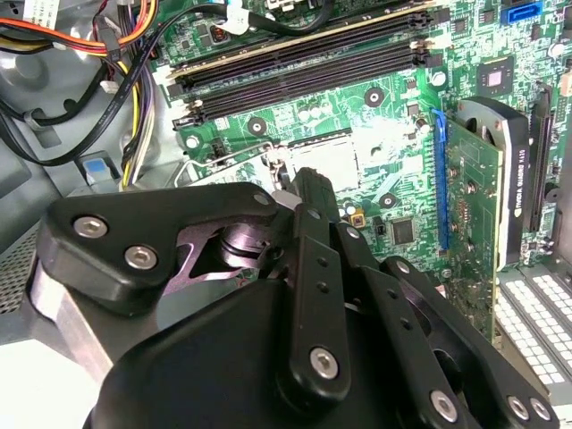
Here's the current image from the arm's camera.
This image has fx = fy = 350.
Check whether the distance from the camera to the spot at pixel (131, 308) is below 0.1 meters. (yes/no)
Yes.
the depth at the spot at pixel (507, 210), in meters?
Roughly 0.177 meters.
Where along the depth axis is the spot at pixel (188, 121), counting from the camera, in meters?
Roughly 0.218 meters.
